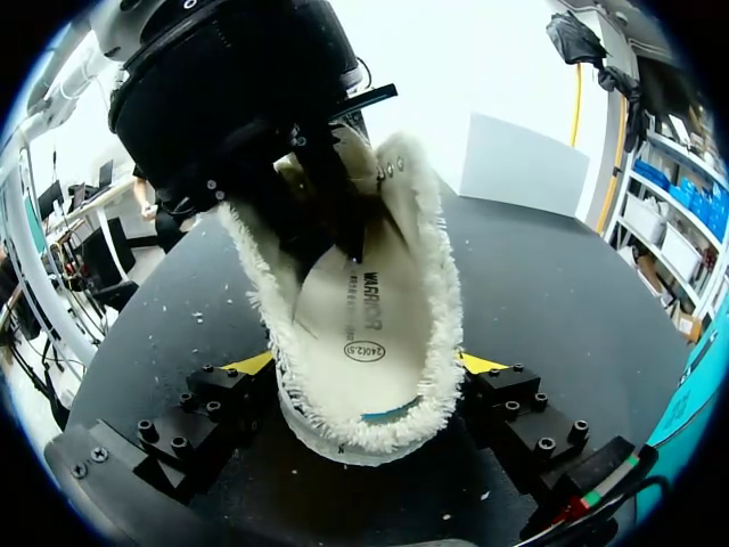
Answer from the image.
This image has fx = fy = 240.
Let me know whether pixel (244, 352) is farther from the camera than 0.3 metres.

no

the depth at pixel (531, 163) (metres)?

0.309 metres

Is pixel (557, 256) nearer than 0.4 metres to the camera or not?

yes

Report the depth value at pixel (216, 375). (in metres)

0.069 metres

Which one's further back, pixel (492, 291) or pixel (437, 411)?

pixel (492, 291)

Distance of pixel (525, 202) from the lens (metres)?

0.353 metres

